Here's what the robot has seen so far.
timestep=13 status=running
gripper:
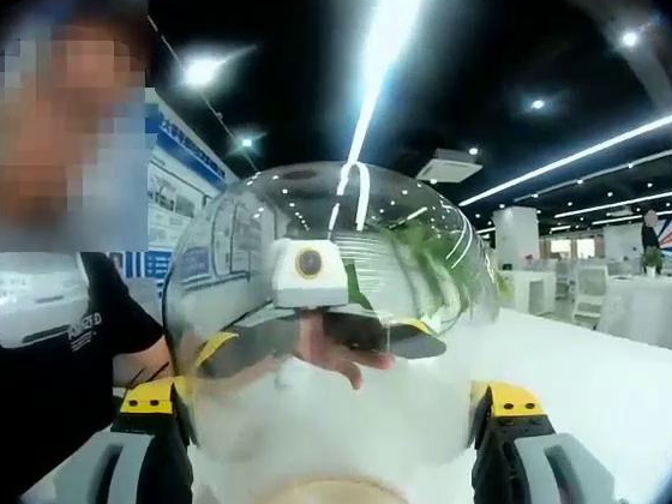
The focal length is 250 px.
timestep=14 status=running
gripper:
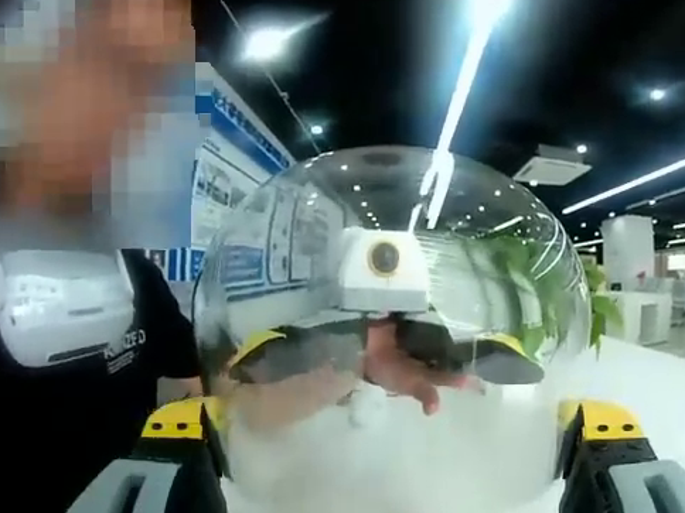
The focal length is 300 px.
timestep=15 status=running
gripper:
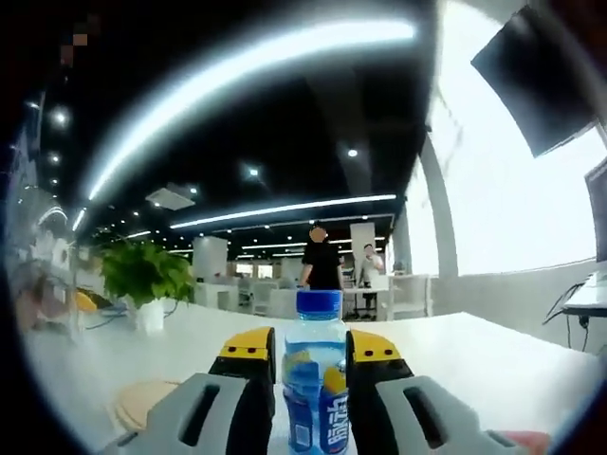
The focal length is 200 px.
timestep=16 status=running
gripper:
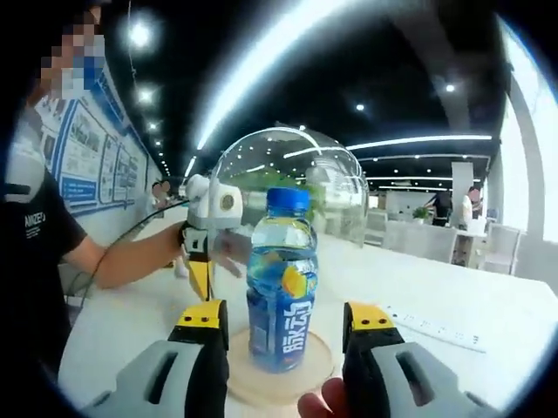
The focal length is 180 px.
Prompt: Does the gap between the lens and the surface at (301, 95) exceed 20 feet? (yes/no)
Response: No.

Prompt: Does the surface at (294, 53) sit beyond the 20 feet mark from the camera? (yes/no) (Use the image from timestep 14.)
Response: No.

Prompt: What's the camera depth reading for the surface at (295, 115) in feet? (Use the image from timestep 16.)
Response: 10.6 feet.

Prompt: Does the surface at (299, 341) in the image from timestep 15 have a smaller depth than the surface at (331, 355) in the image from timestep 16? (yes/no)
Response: Yes.

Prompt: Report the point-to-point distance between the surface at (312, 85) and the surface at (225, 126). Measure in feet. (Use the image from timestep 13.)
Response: 4.7 feet.

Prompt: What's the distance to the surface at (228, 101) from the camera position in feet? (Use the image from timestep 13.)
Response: 8.0 feet.

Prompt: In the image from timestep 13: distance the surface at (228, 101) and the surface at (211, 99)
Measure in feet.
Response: 0.7 feet.

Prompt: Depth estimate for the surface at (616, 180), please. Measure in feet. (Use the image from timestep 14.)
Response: 9.3 feet.

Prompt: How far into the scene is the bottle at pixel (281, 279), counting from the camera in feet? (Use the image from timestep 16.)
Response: 0.5 feet.

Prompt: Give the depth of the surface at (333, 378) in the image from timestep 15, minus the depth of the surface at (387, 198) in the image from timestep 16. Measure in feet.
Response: -15.7 feet.

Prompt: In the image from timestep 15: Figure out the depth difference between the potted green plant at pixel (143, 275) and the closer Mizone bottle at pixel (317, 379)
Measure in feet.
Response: 1.0 feet.

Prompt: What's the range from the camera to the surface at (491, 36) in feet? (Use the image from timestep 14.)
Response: 5.4 feet.

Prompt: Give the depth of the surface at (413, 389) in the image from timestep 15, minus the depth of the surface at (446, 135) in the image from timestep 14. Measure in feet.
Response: -10.0 feet.

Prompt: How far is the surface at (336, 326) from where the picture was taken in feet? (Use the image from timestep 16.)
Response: 0.9 feet.

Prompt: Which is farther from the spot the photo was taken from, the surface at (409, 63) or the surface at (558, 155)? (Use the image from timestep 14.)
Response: The surface at (558, 155).

